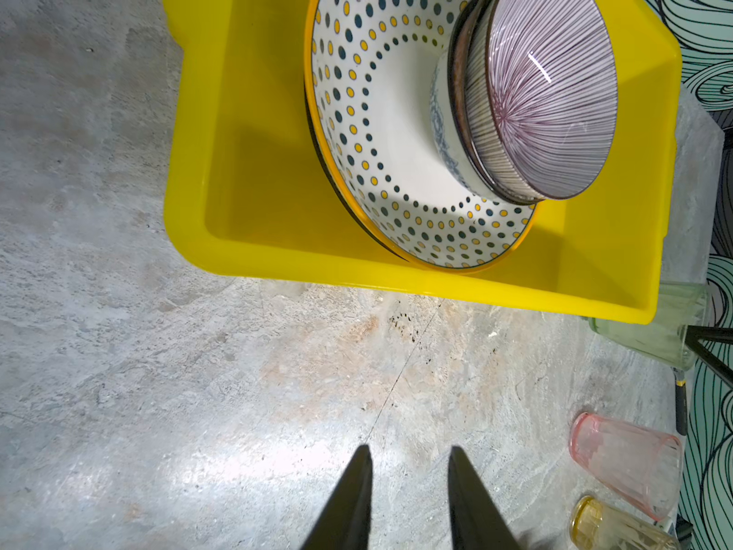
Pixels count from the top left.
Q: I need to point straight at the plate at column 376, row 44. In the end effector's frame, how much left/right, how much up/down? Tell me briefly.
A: Move 1.8 centimetres left and 12.8 centimetres up.
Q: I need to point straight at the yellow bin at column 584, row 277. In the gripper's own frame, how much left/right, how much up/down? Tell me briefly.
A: The gripper should go 19.3 centimetres right and 5.7 centimetres down.
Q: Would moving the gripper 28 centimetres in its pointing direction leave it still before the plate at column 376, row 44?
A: no
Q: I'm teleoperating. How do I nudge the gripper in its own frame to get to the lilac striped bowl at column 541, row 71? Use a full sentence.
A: My fingers reach the lilac striped bowl once I move 9.2 centimetres right, 11.3 centimetres up and 18.0 centimetres forward.
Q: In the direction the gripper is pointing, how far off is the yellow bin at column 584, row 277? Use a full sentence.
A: The approach depth from the fingertips to the yellow bin is about 23.6 centimetres.
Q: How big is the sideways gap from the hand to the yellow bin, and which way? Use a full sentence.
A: The left/right gap between the gripper fingers and the yellow bin measures 19.3 centimetres right.
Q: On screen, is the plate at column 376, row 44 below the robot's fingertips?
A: No.
